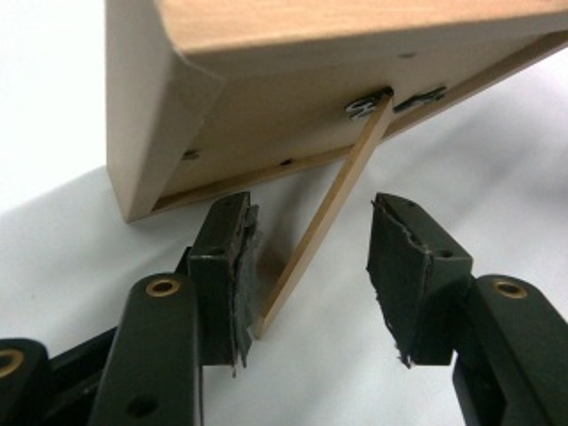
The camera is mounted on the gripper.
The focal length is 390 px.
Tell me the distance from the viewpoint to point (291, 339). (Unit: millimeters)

141 mm

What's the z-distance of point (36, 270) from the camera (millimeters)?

131 mm

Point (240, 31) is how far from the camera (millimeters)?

46 mm

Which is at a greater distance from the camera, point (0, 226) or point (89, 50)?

point (89, 50)

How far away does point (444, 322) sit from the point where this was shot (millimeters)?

71 mm

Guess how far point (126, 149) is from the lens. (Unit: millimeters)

82 mm

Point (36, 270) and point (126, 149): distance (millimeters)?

80 mm

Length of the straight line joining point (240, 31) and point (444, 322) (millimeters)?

60 mm

